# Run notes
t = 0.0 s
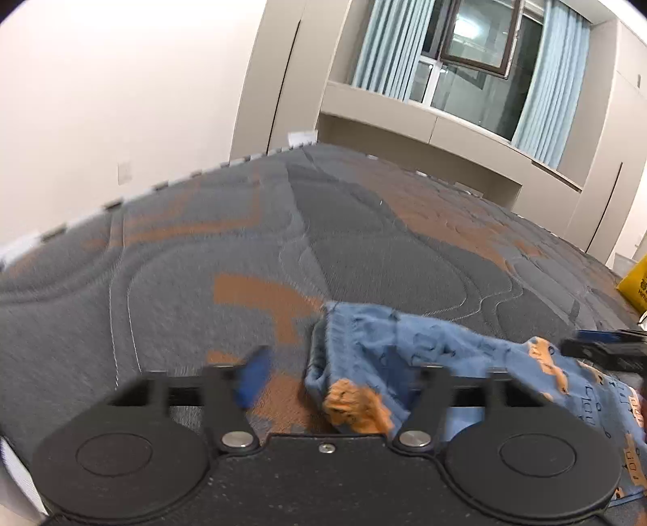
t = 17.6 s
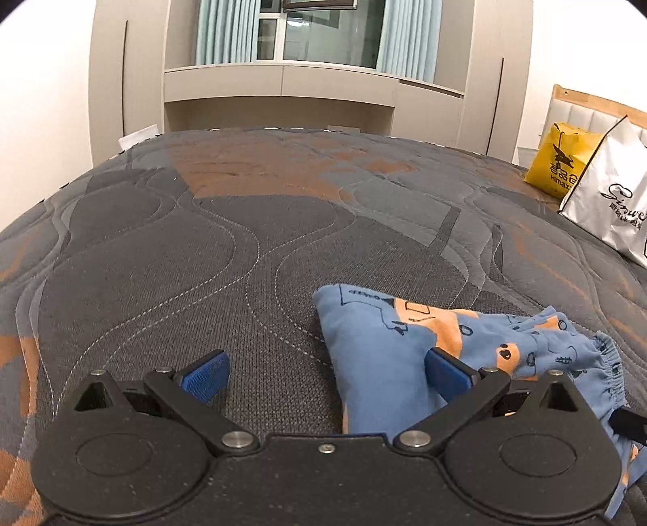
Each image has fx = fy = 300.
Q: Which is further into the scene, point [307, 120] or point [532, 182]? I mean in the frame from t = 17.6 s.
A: point [307, 120]
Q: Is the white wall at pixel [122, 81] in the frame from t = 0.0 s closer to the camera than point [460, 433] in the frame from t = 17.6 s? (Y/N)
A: N
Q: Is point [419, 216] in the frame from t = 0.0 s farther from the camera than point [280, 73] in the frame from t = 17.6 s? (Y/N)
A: N
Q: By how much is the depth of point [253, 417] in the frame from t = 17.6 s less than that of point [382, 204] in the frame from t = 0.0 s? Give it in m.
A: 0.454 m
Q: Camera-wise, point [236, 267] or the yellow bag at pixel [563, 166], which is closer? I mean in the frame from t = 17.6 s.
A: point [236, 267]
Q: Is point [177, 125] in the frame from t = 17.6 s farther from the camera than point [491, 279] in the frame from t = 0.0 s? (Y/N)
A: Y
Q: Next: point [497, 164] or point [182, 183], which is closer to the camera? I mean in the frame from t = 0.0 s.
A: point [182, 183]
